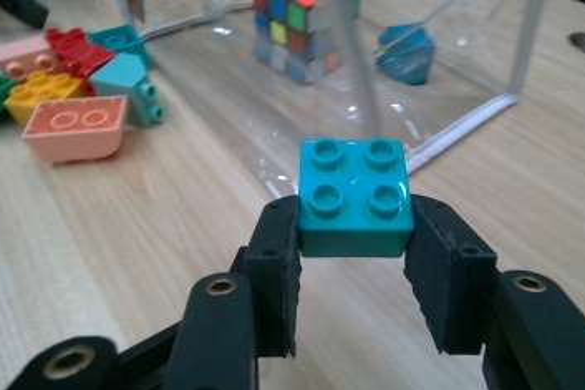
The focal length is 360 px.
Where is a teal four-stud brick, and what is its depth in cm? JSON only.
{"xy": [353, 198], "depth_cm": 8.9}
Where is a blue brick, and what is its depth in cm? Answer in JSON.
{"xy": [405, 52], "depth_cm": 27.4}
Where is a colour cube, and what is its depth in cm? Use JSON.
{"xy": [299, 30], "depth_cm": 23.9}
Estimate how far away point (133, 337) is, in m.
0.149
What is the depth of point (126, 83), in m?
0.209
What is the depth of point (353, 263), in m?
0.176
